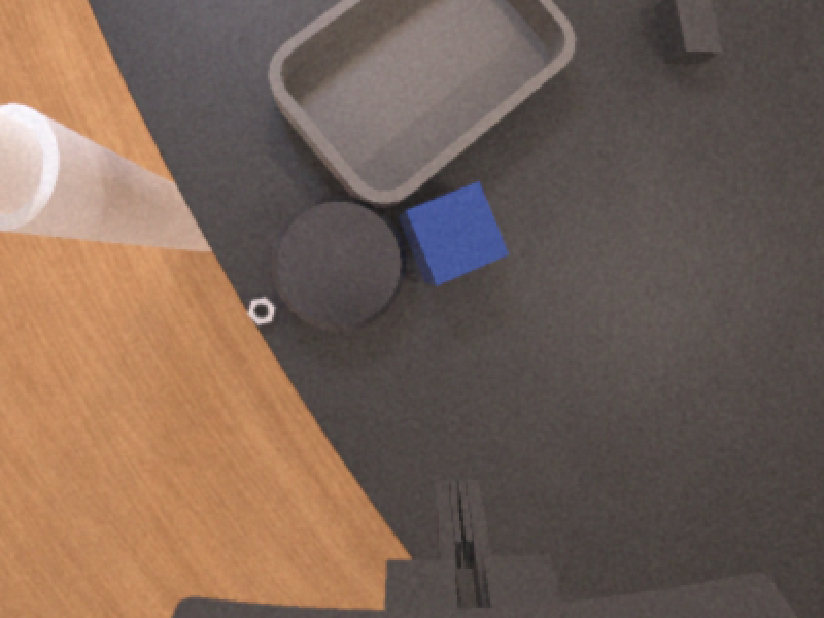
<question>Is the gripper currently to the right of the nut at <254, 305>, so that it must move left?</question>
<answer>Yes</answer>
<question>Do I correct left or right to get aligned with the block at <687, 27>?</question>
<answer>Should be right.</answer>
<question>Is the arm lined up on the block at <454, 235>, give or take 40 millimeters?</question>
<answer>Yes</answer>
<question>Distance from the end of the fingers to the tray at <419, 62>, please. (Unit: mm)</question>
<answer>That's about 336 millimeters.</answer>
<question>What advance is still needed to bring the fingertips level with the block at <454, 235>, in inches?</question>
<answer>9.3 inches in the pointing direction.</answer>
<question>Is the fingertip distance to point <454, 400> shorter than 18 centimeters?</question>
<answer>No</answer>
